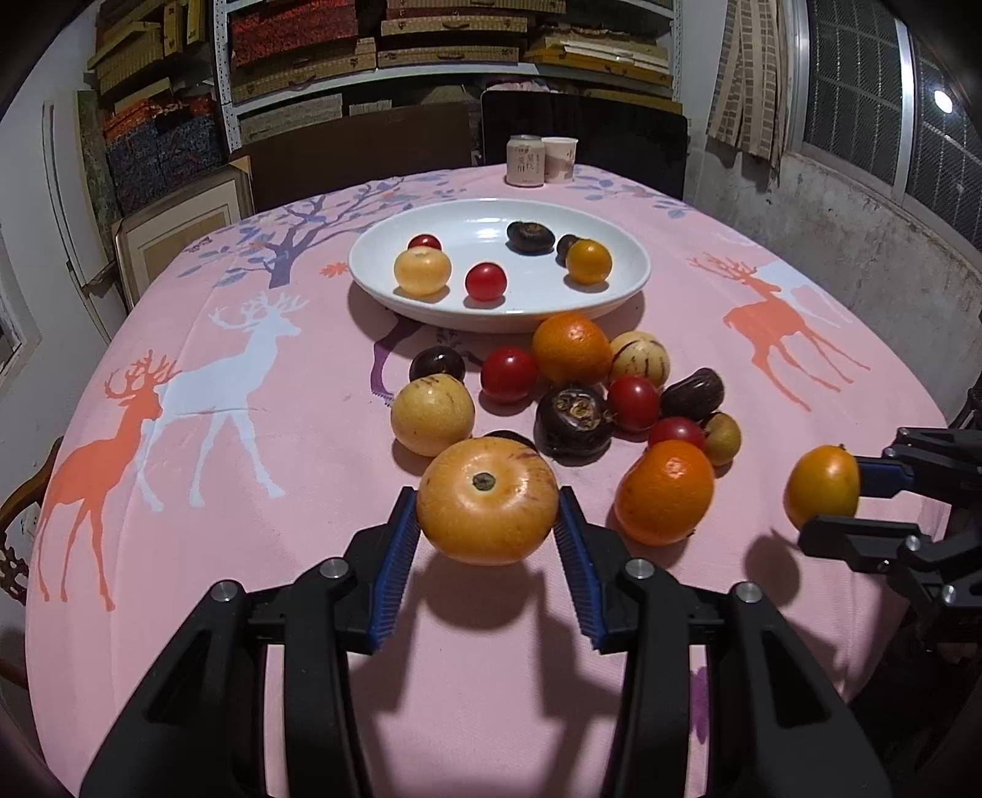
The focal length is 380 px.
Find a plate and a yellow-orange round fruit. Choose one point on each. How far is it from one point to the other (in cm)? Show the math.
Plate: pixel (468, 228), depth ≈ 37.9 cm
Yellow-orange round fruit: pixel (489, 494), depth ≈ 10.6 cm
Offset across the image ≈ 21.7 cm
Depth offset = 37.9 - 10.6 = 27.3 cm
Straight-line distance = √(offset across the image² + depth offset²) = √(21.7² + 27.3²) = 34.9 cm
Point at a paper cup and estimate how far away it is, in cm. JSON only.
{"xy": [560, 151], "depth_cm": 53.7}
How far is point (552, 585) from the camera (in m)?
0.141
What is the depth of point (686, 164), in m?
1.400
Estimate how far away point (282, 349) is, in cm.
25.4
